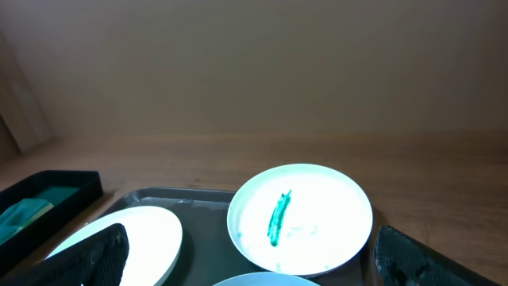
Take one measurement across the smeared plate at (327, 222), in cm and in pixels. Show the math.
Real size ≈ 17.9 cm
Edges: (229, 209), (371, 229)
Size in the image = √((371 − 229)² + (229 − 209)²) = 143 px
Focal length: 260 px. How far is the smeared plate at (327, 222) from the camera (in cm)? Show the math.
Depth = focal length × real size / size in the image = 260 × 17.9 / 143 = 32.5 cm
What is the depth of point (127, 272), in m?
0.318
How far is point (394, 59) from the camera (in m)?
0.500
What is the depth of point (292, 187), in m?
0.388
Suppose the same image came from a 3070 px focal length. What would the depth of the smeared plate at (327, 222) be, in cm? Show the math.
Depth = focal length × real size / size in the image = 3070 × 17.9 / 143 = 384.3 cm
